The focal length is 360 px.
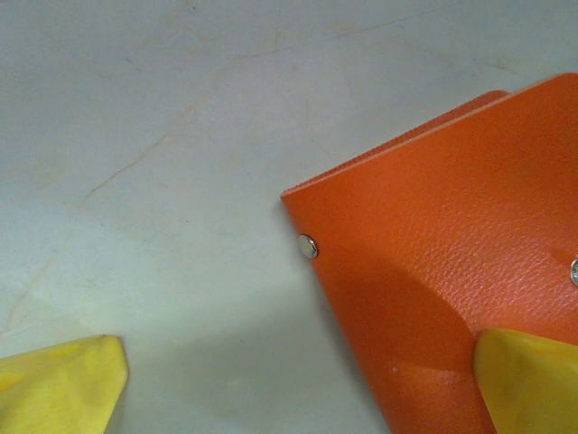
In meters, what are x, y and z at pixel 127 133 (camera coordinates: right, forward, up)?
(-0.040, 0.087, 0.021)

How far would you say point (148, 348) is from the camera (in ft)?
0.307

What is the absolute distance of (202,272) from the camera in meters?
0.093

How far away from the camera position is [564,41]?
0.318ft

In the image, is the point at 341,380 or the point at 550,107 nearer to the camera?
the point at 550,107

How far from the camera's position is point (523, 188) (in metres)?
0.083

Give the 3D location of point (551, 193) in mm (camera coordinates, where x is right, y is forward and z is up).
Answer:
(62, 84, 5)

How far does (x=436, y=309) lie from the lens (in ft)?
0.280

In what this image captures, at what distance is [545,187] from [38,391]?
117 mm

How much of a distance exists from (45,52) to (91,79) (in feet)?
0.038

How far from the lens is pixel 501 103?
7.9cm

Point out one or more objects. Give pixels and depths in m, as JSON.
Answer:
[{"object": "holder", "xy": [452, 227], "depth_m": 0.083}]

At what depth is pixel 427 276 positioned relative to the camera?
0.084m

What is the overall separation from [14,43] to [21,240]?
0.047 meters

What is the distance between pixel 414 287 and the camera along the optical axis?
0.084 metres
